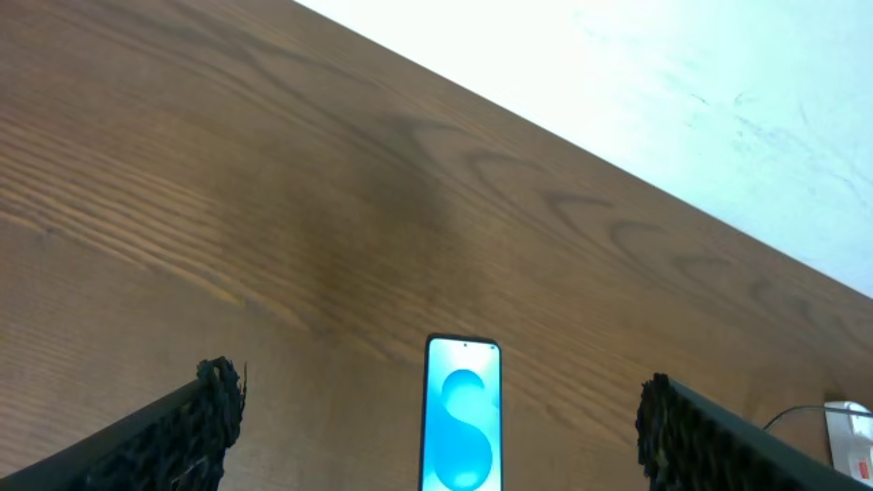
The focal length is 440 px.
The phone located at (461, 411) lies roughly 32.6 centimeters from the fingertips.
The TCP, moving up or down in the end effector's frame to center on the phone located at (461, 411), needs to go 23.8 centimeters down.
